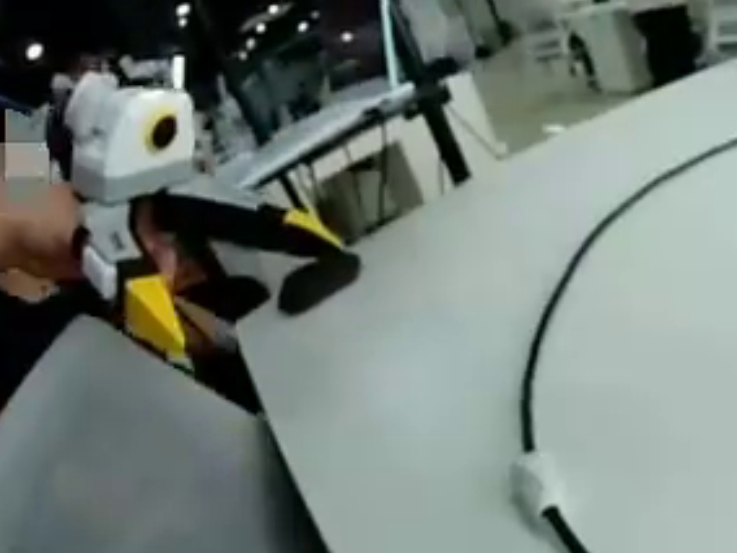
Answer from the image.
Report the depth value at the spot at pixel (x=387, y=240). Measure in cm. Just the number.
65.7
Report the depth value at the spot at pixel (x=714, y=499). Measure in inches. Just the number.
7.1
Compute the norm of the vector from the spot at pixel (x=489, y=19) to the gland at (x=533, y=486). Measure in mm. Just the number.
5912
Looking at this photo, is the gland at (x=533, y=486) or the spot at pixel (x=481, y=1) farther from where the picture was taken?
spot at pixel (x=481, y=1)
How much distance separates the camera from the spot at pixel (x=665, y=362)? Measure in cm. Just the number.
26.9
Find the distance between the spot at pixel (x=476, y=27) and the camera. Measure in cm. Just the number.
533.4
